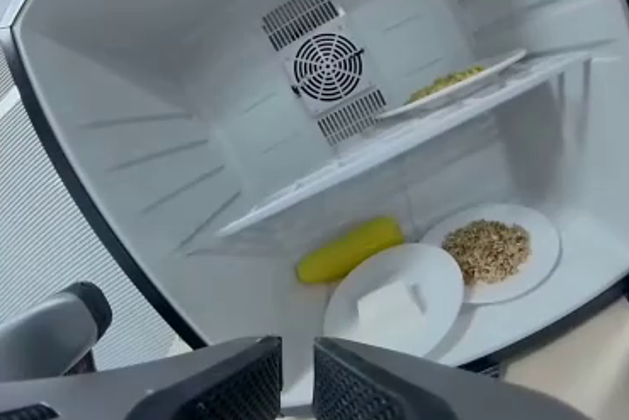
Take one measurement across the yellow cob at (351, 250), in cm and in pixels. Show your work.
Actual size ≈ 16.2 cm
Opposite edges: (299, 281), (399, 222)
Apparent size = √((399 − 299)² + (281 − 222)²) = 116 px
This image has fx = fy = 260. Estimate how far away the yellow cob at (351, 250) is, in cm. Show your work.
Depth = focal length × actual size ÷ apparent size = 260 × 16.2 ÷ 116 = 36.3 cm
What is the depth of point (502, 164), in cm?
28.8
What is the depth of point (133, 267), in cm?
17.6
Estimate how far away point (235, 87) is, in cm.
31.1
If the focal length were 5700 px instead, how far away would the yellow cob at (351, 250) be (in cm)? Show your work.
Depth = focal length × actual size ÷ apparent size = 5700 × 16.2 ÷ 116 = 796.0 cm
